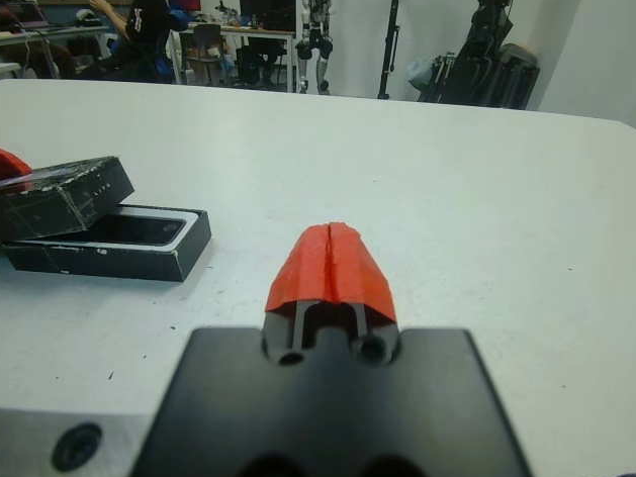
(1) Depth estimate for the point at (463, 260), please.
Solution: Around 0.203 m
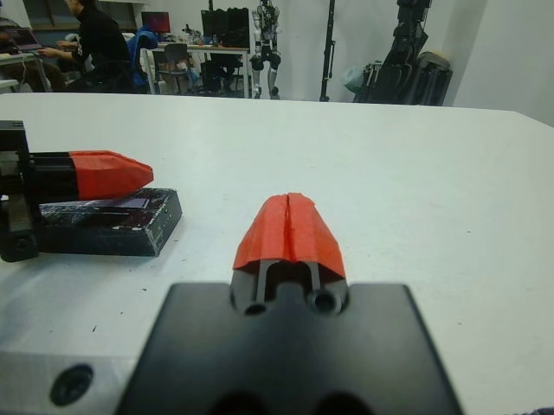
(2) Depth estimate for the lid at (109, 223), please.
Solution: Around 0.174 m
